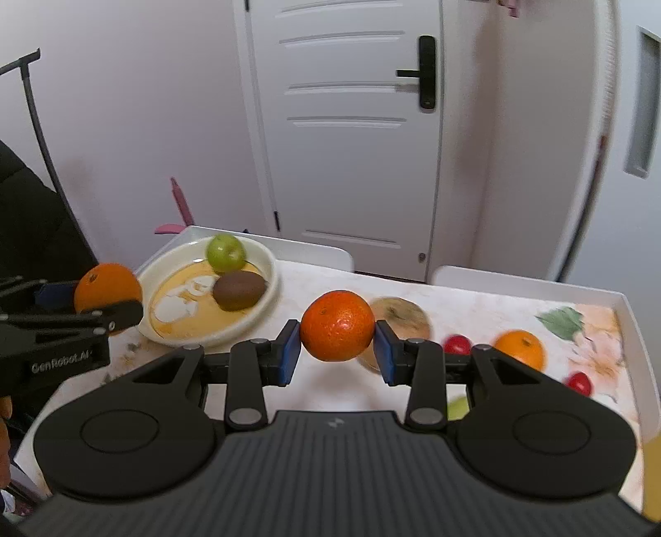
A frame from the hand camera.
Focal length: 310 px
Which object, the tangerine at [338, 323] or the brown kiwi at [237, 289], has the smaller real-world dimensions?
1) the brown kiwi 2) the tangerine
2
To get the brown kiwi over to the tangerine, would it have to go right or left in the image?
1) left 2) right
2
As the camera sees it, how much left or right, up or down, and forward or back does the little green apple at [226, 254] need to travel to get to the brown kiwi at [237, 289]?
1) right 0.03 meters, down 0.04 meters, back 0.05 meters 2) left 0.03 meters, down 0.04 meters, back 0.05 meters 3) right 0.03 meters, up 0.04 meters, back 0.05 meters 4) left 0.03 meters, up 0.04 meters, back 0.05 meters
1
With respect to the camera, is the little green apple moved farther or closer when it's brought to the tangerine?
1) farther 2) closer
2
